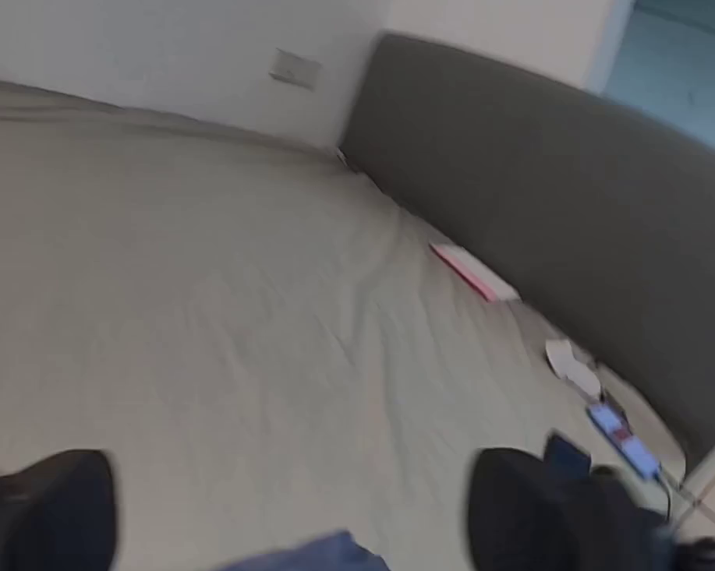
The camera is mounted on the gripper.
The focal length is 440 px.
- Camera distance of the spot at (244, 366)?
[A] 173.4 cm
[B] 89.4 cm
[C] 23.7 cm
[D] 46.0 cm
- D
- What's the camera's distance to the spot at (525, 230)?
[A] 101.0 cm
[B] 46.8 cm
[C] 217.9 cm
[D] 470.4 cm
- A
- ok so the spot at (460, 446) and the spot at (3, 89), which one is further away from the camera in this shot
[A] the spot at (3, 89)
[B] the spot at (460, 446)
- A
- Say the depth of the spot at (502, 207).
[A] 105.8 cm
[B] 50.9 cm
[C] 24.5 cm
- A
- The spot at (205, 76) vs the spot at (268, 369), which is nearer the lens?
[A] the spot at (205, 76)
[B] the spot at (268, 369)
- B
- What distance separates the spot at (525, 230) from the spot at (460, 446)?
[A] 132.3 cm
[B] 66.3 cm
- B
